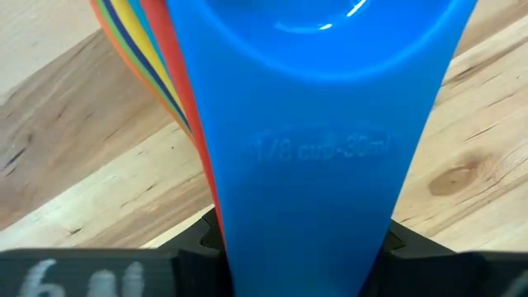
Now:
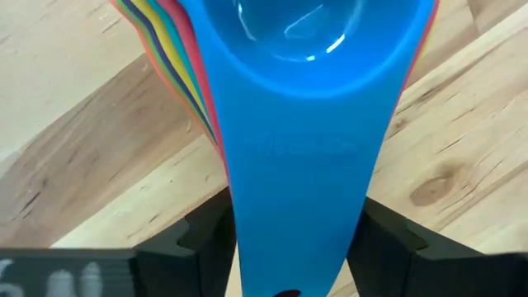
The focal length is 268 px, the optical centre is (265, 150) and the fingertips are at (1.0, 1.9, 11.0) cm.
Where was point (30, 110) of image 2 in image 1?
[13, 52]
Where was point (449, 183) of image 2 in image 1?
[472, 174]
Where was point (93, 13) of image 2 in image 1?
out of view
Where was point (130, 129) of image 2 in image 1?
[128, 87]
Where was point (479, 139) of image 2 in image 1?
[513, 128]
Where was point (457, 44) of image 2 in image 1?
[510, 15]
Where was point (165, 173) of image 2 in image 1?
[165, 139]
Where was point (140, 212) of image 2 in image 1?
[137, 179]
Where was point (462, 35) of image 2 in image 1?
[516, 6]
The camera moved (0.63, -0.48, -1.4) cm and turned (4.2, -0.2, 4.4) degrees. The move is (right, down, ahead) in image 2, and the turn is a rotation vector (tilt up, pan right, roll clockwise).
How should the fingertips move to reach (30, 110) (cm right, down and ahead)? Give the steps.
In image 1: (13, 52)
Lens distortion: small
With the camera's turn undone = (13, 52) rotated by (-4.2, 0.2, -4.4) degrees = (14, 93)
Shift in y = 93 - 110 = -17 px
Pixels from centre = 93 - 150 = -57 px
Depth = (focal length * move down - pixels from centre * move ahead) / shift = (268 * (-0.48) - (-57) * (-1.4)) / (-17) = (-128.64 - 79.8) / (-17) = -208.44 / (-17) = 12.3 cm
Right of the camera = (x - centre x) * depth / focal length = (30 - 265) * 12.3 / 268 = -10.8 cm
Down from the camera = (y - centre y) * depth / focal length = (110 - 150) * 12.3 / 268 = -1.8 cm
From the fingertips = (right, down, depth) - fingertips = (-10.8, -1.8, 12.3) - (1.0, 1.9, 11.0) = (-11.8, -3.7, 1.3) cm
Between the fingers? no
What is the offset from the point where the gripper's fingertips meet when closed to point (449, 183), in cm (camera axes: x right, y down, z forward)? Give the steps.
In image 1: (472, 174)
Lens distortion: small
With the camera's turn undone = (472, 174) rotated by (-4.2, 0.2, -4.4) degrees = (477, 178)
Shift in x = 477 - 449 = 28 px
Pixels from centre = 477 - 265 = 212 px
Depth = (focal length * move right - pixels from centre * move ahead) / shift = (268 * 0.63 - 212 * (-1.4)) / 28 = (168.84 - (-296.8)) / 28 = 465.64 / 28 = 16.6 cm
Right of the camera = (x - centre x) * depth / focal length = (449 - 265) * 16.6 / 268 = 11.4 cm
Down from the camera = (y - centre y) * depth / focal length = (183 - 150) * 16.6 / 268 = 2.0 cm
From the fingertips = (right, down, depth) - fingertips = (11.4, 2.0, 16.6) - (1.0, 1.9, 11.0) = (10.4, 0.1, 5.6) cm
Between the fingers? no
